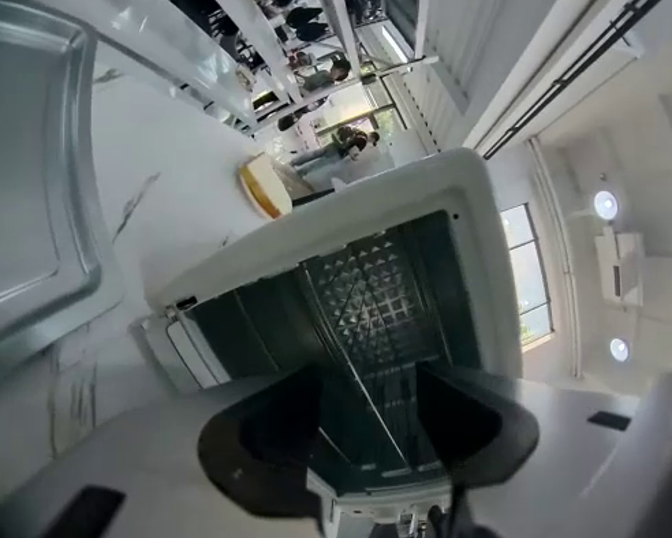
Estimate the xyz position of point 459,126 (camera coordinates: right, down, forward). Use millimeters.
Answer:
(1584, -1929, 2094)

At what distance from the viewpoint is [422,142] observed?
150.99 inches

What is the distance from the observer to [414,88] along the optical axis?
10.940ft

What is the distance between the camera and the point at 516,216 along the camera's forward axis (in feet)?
11.82

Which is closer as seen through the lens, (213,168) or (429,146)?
(213,168)

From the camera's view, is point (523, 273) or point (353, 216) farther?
point (523, 273)

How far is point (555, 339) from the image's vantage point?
3.28 metres

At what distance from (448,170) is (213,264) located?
153 mm

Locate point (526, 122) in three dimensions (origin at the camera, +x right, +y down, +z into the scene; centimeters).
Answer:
(290.6, -235.9, 197.2)

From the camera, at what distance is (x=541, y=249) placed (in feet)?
11.18

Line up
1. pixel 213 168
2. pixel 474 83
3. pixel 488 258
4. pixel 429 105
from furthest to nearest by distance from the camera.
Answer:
pixel 429 105, pixel 474 83, pixel 213 168, pixel 488 258

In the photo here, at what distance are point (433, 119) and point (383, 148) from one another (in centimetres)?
122.0

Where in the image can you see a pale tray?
(18,182)

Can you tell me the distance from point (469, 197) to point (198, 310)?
221 mm

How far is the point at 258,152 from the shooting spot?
0.46 meters

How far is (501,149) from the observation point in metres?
3.35

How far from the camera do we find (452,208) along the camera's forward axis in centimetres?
9.5

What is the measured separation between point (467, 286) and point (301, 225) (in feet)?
0.33
